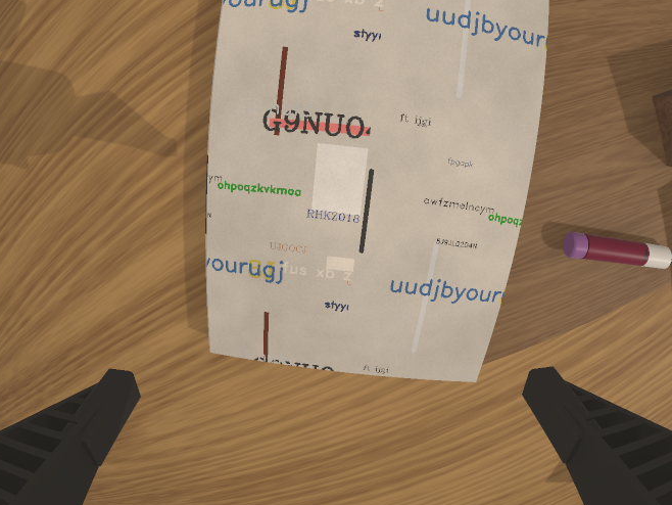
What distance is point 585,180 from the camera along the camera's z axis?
171 mm

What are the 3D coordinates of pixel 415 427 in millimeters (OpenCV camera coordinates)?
(52, 115, 228)

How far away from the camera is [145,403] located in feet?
0.78

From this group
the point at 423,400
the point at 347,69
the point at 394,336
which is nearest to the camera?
the point at 347,69

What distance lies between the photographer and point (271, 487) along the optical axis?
10.13 inches

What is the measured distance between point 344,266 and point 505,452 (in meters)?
0.19

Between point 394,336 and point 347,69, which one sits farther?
point 394,336

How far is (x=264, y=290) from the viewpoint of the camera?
0.605ft

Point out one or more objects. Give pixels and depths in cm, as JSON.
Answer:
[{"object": "book", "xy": [370, 168], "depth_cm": 16.3}, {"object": "marker", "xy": [617, 250], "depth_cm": 16.8}]

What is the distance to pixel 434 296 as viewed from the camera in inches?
7.10

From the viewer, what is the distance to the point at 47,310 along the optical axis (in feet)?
0.72

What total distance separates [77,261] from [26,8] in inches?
6.99

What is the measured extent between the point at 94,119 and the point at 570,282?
0.29 meters

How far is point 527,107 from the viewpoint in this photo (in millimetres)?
149

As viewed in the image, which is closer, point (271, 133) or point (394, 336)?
point (271, 133)

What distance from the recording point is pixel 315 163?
16.3 cm

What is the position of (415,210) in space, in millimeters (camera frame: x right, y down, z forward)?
(36, -19, 167)

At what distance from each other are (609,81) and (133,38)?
0.845 feet
